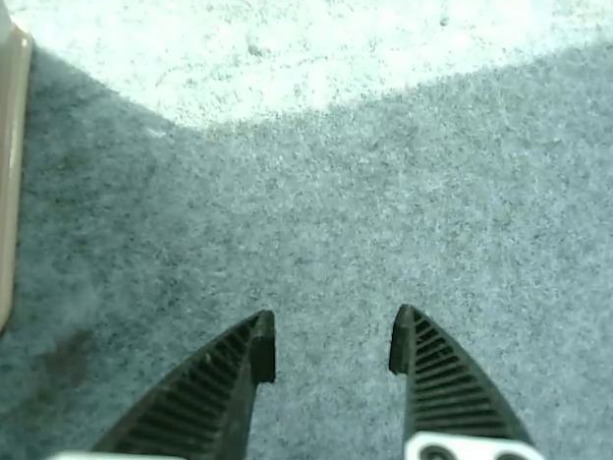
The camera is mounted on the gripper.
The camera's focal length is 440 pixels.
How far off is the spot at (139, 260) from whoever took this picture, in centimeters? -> 16.1 cm, roughly.
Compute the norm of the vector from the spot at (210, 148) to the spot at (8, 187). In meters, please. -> My estimate is 0.073 m.
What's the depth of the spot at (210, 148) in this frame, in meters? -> Depth: 0.184 m.
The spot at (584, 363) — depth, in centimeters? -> 19.2 cm, roughly.
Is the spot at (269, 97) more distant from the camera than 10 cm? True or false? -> True
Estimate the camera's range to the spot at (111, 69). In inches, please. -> Somewhere near 7.3 in.
